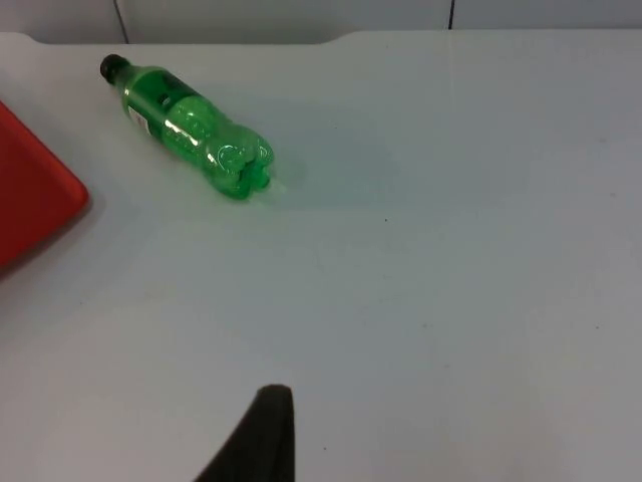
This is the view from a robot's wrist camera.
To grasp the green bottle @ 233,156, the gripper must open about 5.7 cm.
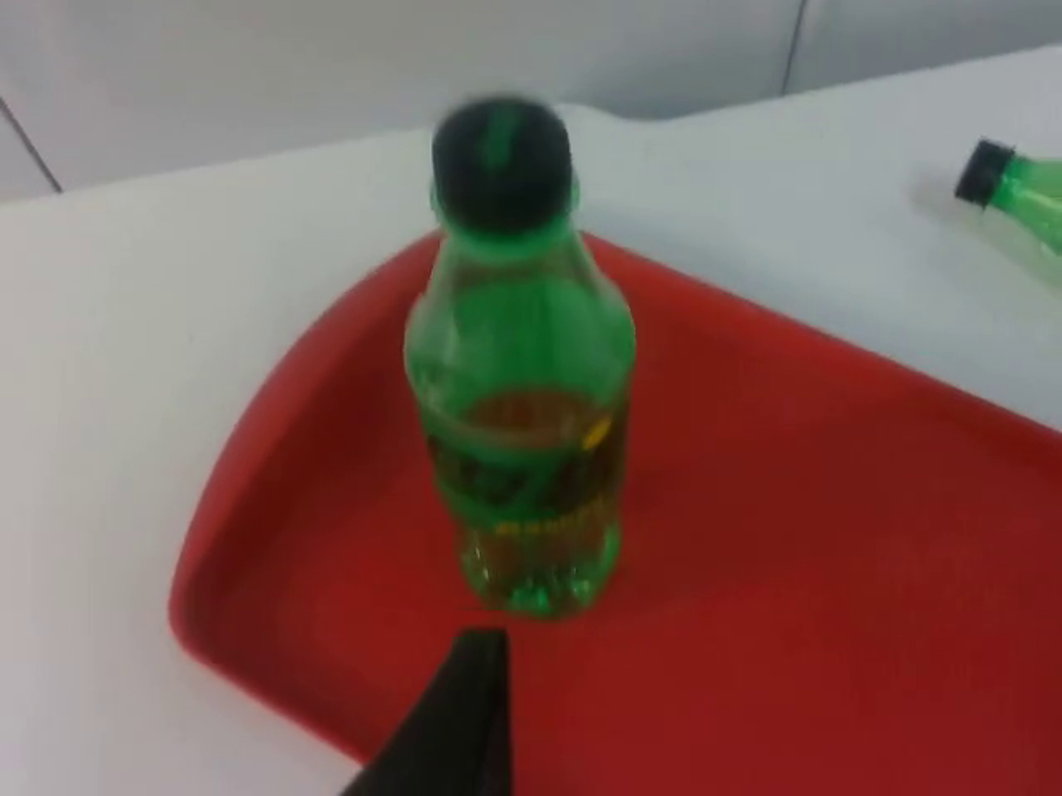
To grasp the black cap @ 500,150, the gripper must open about 2.8 cm.
